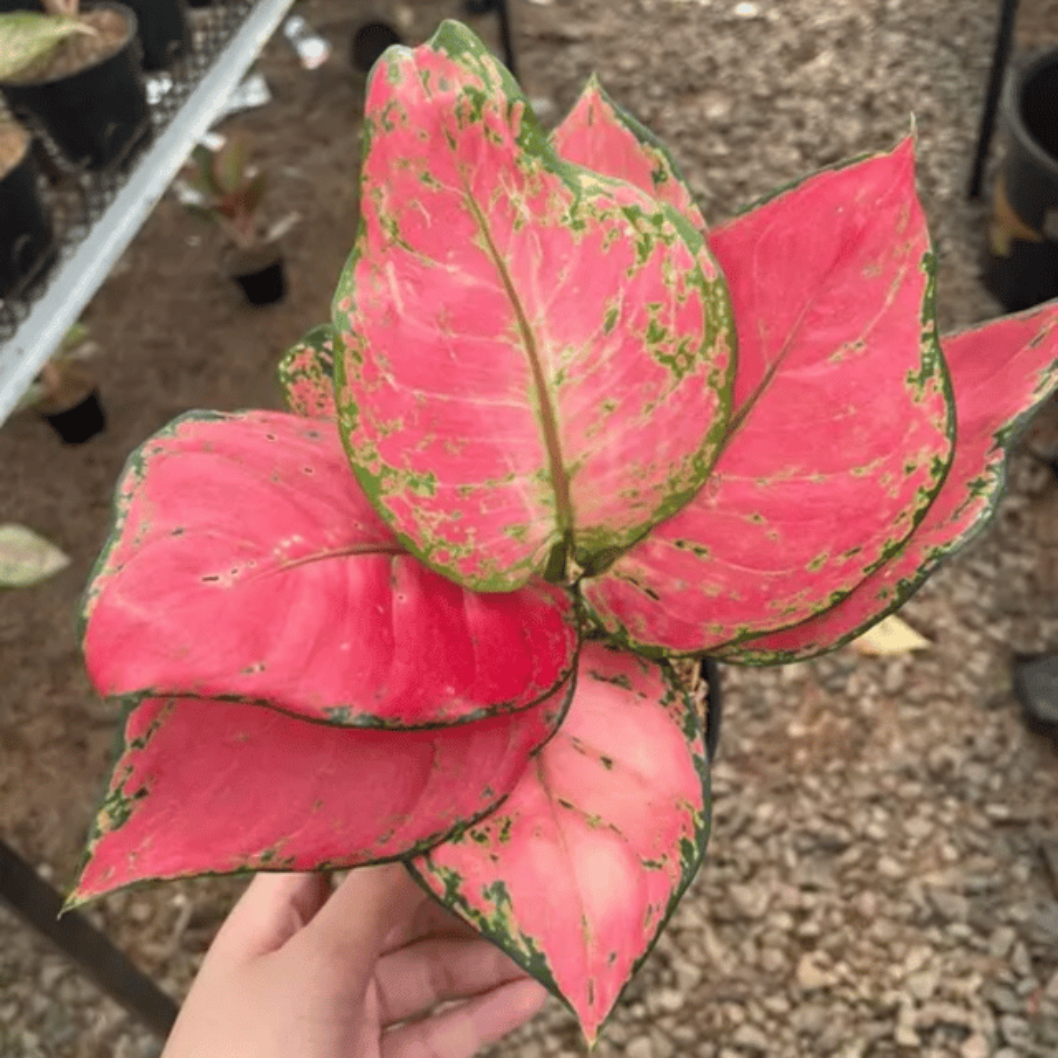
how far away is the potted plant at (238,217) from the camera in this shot 2.81 m
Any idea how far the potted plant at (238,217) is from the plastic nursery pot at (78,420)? 0.43 m
